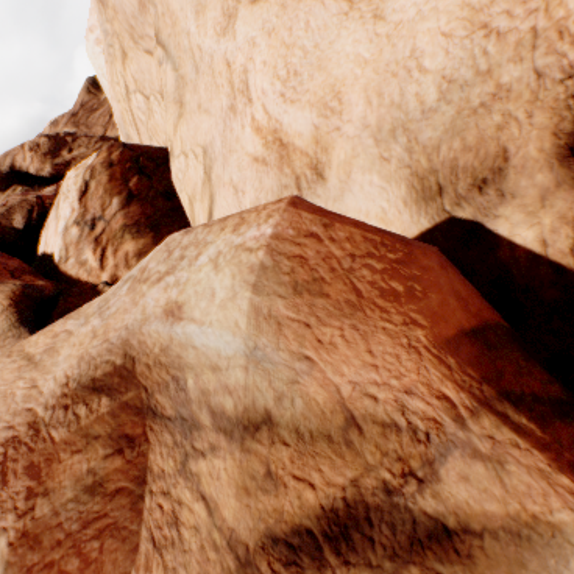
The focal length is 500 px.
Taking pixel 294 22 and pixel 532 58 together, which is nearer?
pixel 532 58

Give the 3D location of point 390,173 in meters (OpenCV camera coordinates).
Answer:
(0.94, -1.06, 4.95)

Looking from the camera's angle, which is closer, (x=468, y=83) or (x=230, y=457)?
(x=230, y=457)

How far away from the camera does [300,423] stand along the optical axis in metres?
3.53

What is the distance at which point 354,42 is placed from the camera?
543cm

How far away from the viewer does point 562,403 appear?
11.3 feet

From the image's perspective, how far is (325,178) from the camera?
527cm

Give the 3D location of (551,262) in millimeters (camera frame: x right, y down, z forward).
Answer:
(1858, -162, 3866)

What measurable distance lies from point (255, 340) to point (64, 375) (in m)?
1.99

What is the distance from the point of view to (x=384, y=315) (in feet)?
11.1

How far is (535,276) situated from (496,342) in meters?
0.75

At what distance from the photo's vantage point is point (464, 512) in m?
3.22

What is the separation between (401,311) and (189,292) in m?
1.57

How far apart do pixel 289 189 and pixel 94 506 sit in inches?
147

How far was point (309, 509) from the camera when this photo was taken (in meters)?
3.50

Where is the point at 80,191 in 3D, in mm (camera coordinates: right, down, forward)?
(-3727, -1709, 8590)

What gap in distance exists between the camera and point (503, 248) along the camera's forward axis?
13.4ft

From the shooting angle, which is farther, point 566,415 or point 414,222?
point 414,222

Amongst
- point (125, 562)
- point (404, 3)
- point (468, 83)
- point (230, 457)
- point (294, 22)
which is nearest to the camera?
point (230, 457)

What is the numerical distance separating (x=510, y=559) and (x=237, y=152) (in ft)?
16.0

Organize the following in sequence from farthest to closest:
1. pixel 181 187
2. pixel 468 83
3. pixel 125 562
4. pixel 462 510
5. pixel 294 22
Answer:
pixel 181 187 → pixel 294 22 → pixel 468 83 → pixel 125 562 → pixel 462 510

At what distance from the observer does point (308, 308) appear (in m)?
3.46

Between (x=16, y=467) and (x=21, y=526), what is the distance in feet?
1.65
